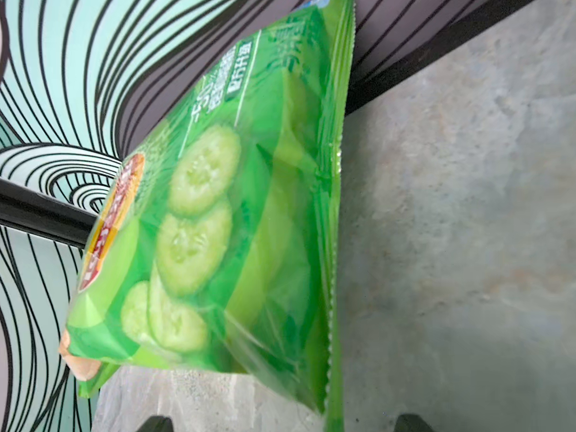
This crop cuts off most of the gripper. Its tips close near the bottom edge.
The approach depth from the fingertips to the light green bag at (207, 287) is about 1.3cm.
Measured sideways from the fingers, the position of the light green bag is 2.1cm left.
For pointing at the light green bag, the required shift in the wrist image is up.
